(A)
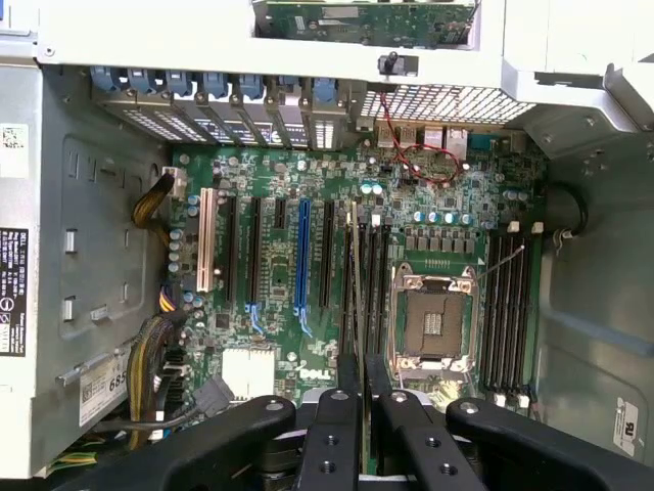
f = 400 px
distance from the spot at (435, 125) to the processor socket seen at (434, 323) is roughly 16.5 cm
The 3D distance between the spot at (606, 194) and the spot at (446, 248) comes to 11.9 cm.
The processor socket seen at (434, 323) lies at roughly 34.8 cm from the camera.
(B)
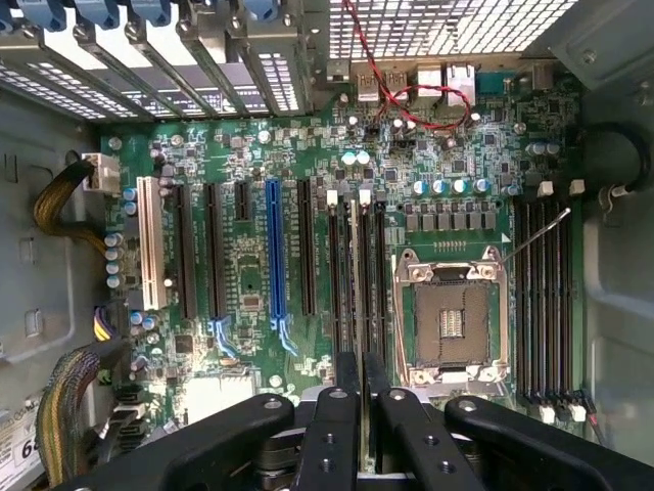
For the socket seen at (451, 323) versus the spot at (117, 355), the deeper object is the socket seen at (451, 323).
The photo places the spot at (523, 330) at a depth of 27.1 cm.
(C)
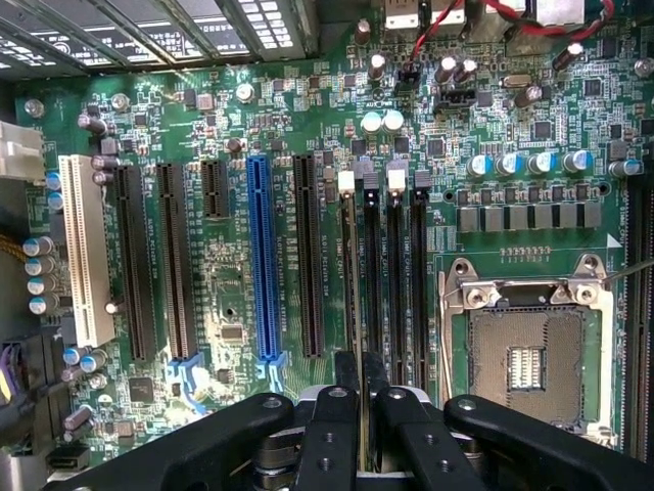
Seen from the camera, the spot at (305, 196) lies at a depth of 17.6 cm.
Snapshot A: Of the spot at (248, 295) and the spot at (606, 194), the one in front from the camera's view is the spot at (606, 194).
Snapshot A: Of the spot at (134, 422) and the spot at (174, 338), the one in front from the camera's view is the spot at (134, 422).
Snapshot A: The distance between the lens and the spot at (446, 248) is 34.1 cm.
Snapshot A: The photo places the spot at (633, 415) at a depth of 24.8 cm.
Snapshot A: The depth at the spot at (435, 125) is 31.1 cm.
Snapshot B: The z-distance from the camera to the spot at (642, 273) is 22.7 cm.
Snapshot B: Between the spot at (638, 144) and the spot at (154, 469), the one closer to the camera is the spot at (154, 469).
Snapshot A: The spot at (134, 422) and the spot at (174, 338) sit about 7.8 cm from each other.
